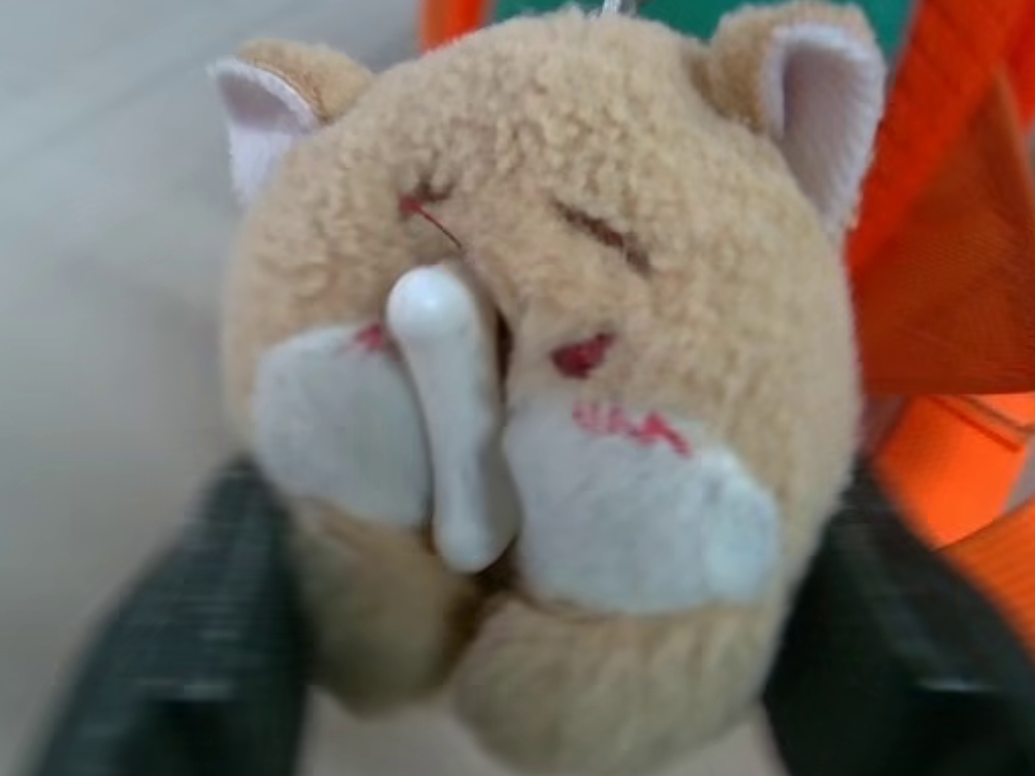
How wide is the beige plush toy where the fingers would close on it (mm)? Roughly is fine.
About 58 mm across.

If I'm looking through this camera, how far away is the beige plush toy (mm)? Roughly is fine.
67 mm.

